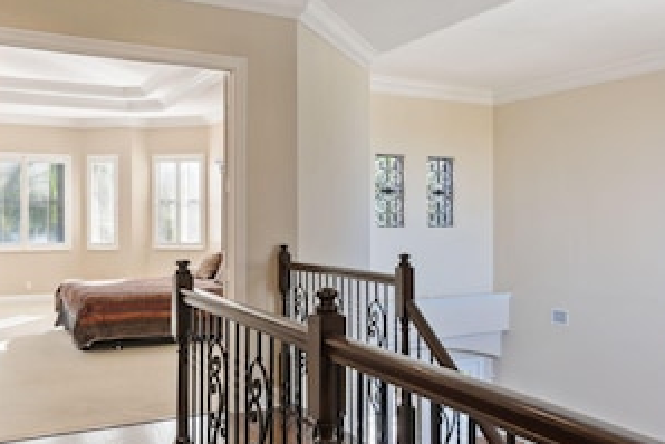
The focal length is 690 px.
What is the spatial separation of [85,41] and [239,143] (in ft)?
3.41

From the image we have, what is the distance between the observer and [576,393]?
741cm

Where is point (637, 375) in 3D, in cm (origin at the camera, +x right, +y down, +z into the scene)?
(308, 155, 664)

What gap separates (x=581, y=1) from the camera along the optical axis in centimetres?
487

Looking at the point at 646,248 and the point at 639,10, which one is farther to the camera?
the point at 646,248

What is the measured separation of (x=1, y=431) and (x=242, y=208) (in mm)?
1867

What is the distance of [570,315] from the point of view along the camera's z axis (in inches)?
295

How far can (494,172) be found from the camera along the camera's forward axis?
871cm

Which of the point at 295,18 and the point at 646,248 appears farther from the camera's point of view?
the point at 646,248

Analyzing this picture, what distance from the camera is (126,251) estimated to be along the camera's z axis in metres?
10.7

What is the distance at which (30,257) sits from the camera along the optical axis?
417 inches

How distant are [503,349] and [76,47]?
20.6 ft

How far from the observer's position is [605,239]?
7013mm

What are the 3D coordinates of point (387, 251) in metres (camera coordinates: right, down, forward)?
(0.68, 0.34, 8.09)

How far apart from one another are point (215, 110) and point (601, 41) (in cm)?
539

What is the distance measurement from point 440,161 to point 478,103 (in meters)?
0.94

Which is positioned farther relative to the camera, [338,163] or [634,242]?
[634,242]

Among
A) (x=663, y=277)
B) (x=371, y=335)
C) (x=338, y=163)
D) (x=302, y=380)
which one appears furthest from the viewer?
(x=663, y=277)

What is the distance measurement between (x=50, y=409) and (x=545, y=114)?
589 cm

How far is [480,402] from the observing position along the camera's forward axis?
1184 millimetres

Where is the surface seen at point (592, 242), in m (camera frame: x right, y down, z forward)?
(2.84, 0.22, 7.18)

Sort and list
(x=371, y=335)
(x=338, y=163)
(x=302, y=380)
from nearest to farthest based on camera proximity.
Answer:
(x=302, y=380) → (x=371, y=335) → (x=338, y=163)

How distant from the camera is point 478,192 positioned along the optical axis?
8.66 m
